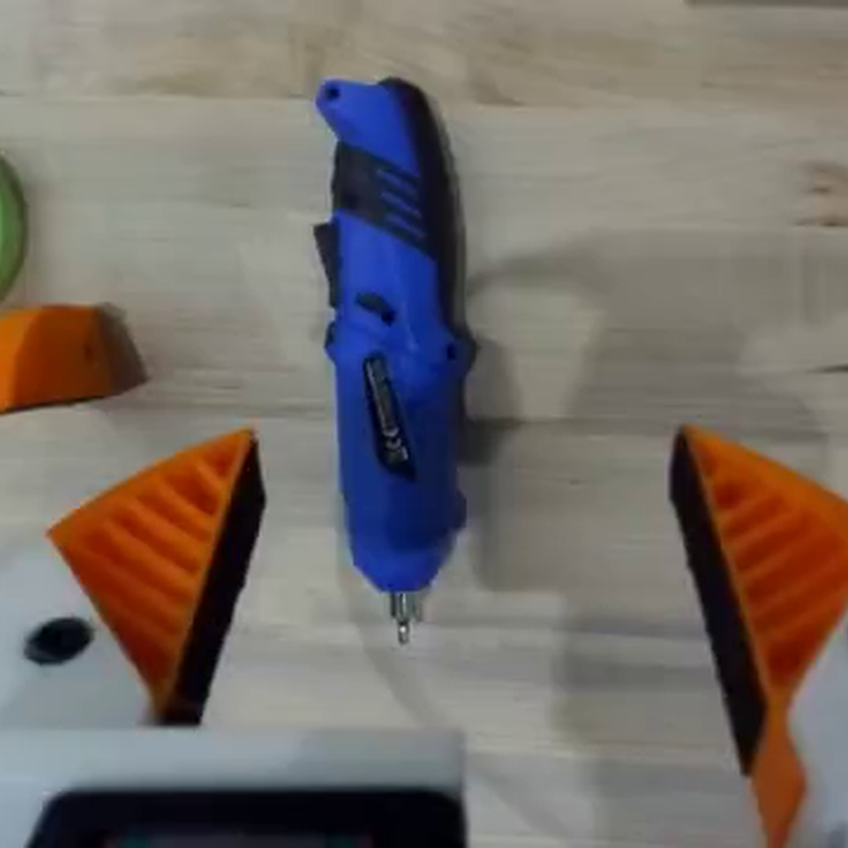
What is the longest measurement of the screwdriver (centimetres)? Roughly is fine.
20
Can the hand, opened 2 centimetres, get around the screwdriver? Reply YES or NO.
NO.
